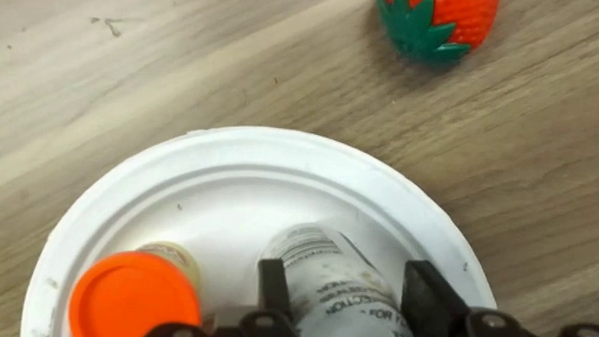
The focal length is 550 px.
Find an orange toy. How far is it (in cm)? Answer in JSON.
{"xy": [446, 1], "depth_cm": 19.5}
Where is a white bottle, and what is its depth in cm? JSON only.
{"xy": [346, 311], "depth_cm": 15.6}
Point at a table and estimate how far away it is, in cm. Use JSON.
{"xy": [589, 135], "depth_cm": 24.0}
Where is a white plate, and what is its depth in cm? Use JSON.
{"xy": [259, 146], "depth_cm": 23.1}
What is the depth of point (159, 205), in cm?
25.0
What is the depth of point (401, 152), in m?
0.247
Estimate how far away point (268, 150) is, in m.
0.231
